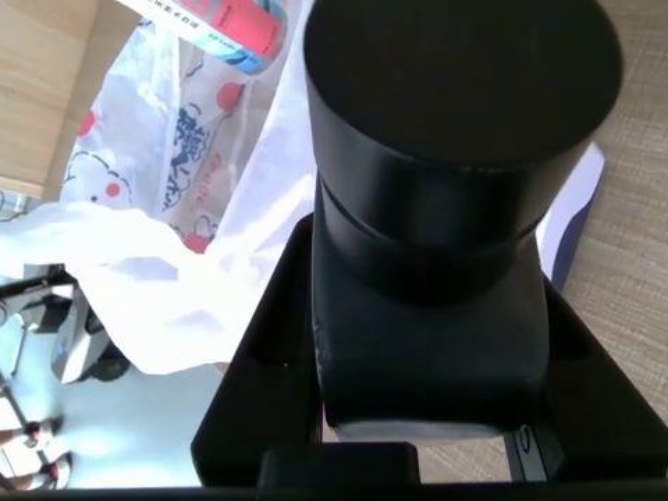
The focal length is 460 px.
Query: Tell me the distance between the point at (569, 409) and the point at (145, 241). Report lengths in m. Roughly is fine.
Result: It's about 0.25 m.
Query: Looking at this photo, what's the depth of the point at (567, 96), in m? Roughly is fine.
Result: It's about 0.05 m away.
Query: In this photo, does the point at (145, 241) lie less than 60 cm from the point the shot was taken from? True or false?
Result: true
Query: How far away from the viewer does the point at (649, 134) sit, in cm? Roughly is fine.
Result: Approximately 22 cm.
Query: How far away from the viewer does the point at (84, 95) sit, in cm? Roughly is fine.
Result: 68 cm.
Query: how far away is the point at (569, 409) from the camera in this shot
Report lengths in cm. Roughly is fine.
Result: Somewhere near 7 cm.
